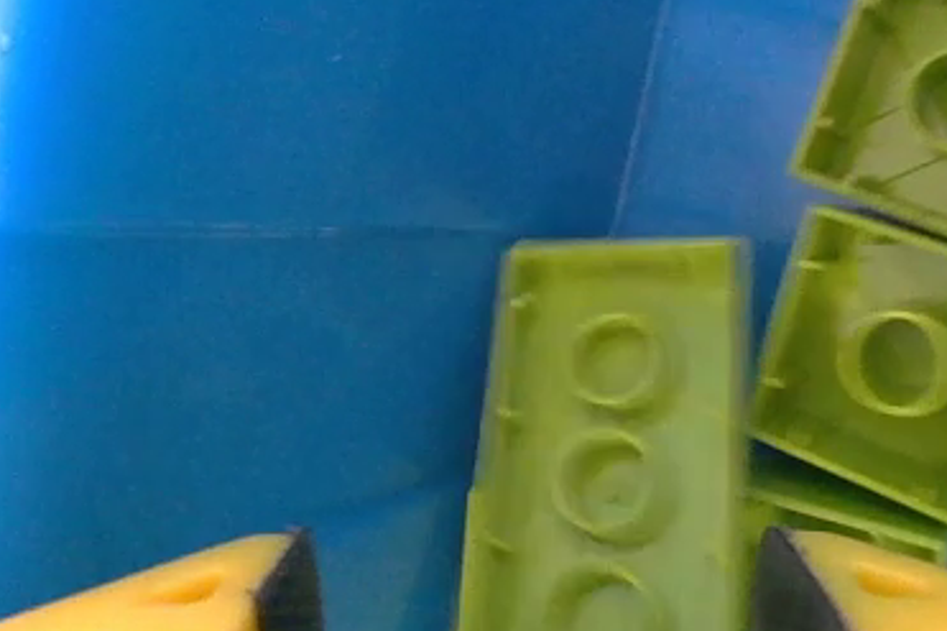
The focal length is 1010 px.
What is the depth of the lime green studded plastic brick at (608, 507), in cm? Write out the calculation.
True span ≈ 3.5 cm
Edge pixels: (471, 501), (743, 514)
Span in pixels = √((743 - 471)² + (514 - 501)²) = 272 px
Depth = focal length · true span / span in pixels = 1010 · 3.5 / 272 = 13.0 cm
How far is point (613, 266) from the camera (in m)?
0.13
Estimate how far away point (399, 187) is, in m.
0.12
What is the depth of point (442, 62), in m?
0.12
